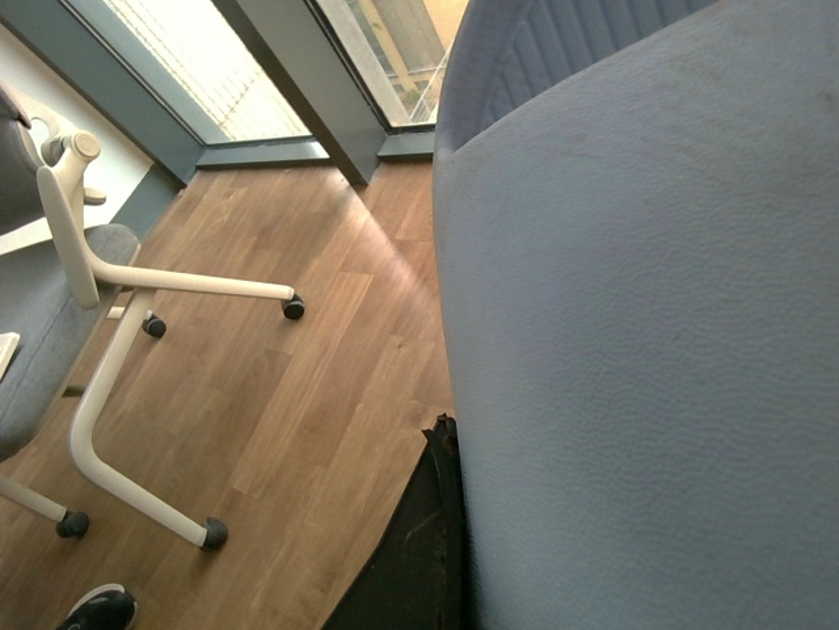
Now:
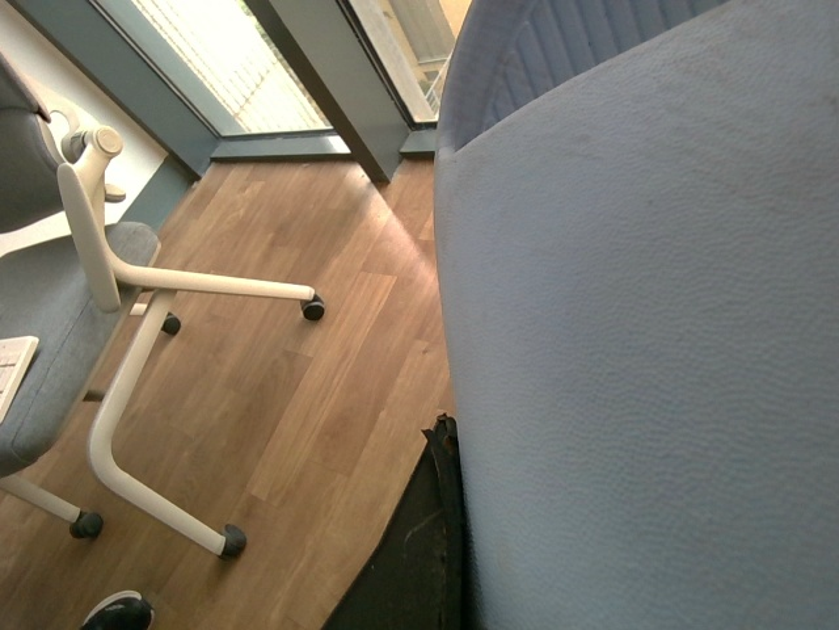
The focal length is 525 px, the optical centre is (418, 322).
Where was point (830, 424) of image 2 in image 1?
moved
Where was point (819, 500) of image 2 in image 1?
moved
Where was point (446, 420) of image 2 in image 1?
on the gripper
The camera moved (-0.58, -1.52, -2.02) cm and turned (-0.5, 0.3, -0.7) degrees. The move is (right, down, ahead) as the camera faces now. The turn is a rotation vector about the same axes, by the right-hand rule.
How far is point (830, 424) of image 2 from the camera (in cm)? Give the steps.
Match in image 1: it moved, so can't triangulate
Depth by eye ~ 7.1 cm
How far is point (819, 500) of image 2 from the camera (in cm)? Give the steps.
Match in image 1: it moved, so can't triangulate
Depth by eye ~ 7.1 cm
